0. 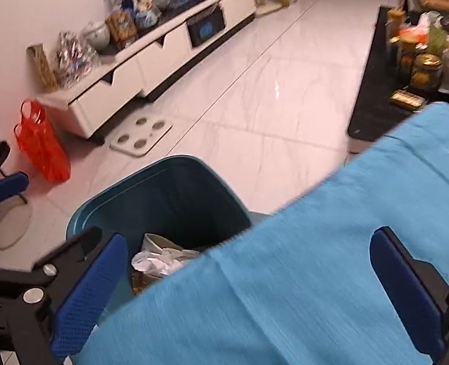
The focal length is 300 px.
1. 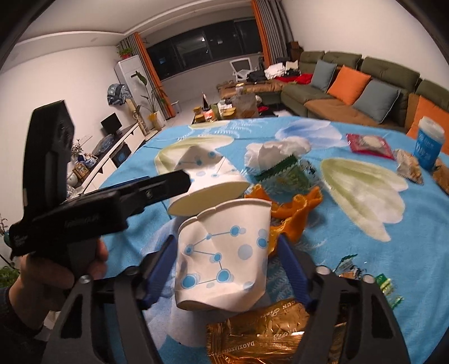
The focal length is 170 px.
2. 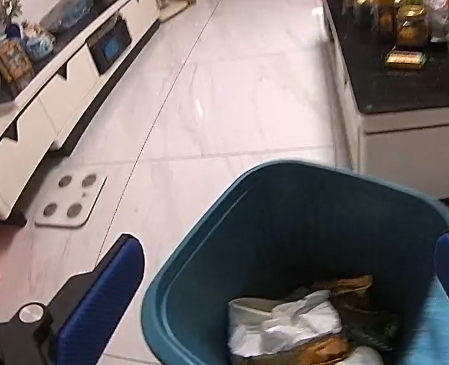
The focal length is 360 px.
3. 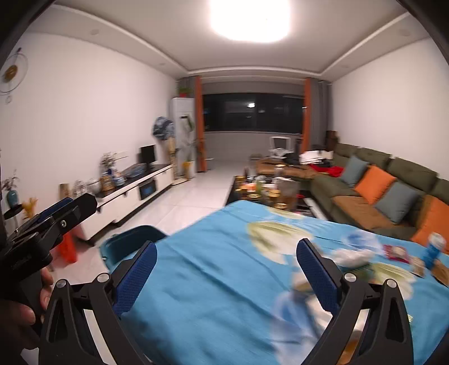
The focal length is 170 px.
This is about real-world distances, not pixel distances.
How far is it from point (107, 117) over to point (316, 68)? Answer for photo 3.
355.2 centimetres
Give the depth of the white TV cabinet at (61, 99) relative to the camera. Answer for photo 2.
149.1 centimetres
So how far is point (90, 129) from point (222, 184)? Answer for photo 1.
261.4 centimetres
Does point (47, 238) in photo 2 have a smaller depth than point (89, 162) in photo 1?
yes
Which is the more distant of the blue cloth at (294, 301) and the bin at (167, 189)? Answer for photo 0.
the bin
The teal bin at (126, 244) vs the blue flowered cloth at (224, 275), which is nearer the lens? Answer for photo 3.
the blue flowered cloth
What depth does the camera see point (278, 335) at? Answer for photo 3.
15.1 centimetres
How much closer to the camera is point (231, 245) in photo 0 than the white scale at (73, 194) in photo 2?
114.6 centimetres
